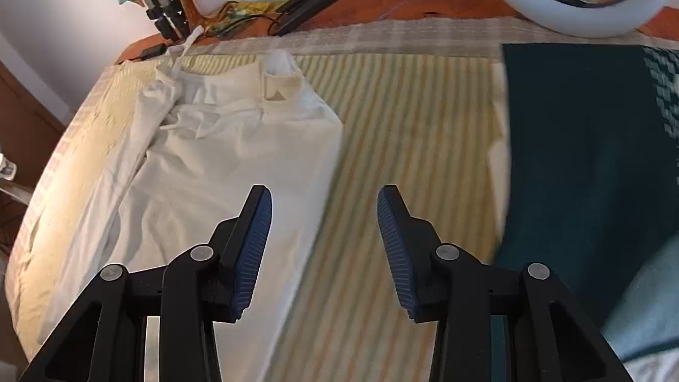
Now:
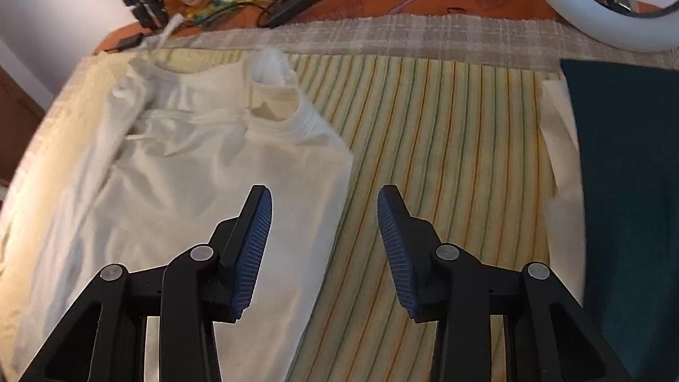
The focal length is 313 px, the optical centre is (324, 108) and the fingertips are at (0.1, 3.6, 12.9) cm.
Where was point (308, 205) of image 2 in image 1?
[310, 162]
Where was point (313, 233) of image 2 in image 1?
[314, 181]
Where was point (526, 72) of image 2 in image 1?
[484, 60]
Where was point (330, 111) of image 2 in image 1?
[327, 97]
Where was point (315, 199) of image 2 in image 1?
[315, 158]
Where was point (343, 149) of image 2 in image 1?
[337, 121]
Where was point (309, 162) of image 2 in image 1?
[311, 132]
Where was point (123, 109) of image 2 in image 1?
[154, 106]
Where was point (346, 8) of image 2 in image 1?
[341, 17]
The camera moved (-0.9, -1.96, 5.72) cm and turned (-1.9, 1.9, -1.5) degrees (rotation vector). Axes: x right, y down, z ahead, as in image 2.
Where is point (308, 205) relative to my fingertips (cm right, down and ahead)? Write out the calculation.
Match in image 1: (310, 162)
Lens distortion: small
With the camera's turn undone = (310, 162) rotated by (1.9, -1.9, 1.5) degrees = (298, 151)
Shift in y = 151 − 205 = -54 px
Pixels from centre = 151 − 108 = 43 px
Depth = (focal length × move down − pixels from centre × move ahead) / shift = (313 × (-1.96) − 43 × 5.72) / (-54) = (-613.48 − 245.96) / (-54) = -859.44 / (-54) = 15.9 cm
Right of the camera ≈ -0.8 cm
Down from the camera ≈ 5.1 cm
From the fingertips = (right, down, depth) − fingertips = (-0.8, 5.1, 15.9) − (0.1, 3.6, 12.9) = (-0.9, 1.5, 3.0) cm
Between the fingers? no
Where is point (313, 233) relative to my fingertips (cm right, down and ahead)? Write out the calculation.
Match in image 1: (314, 181)
Lens distortion: too large to triangulate
Depth by eye ≈ 14.4 cm
Right of the camera ≈ -0.5 cm
Down from the camera ≈ 6.1 cm
From the fingertips = (right, down, depth) − fingertips = (-0.5, 6.1, 14.4) − (0.1, 3.6, 12.9) = (-0.6, 2.5, 1.5) cm
Between the fingers? no
